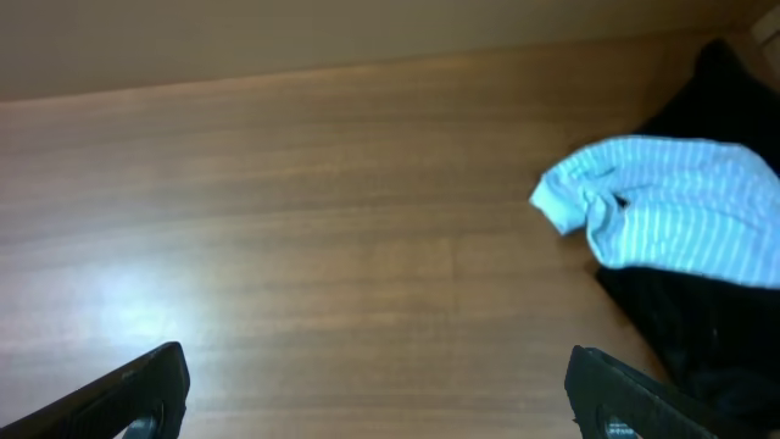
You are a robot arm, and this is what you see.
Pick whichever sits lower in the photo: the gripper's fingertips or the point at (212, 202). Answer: the gripper's fingertips
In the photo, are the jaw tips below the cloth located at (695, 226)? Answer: yes
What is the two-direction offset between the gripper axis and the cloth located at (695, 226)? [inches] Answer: right by 12.0 and down by 3.8
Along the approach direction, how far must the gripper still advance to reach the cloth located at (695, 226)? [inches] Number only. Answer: 11.0
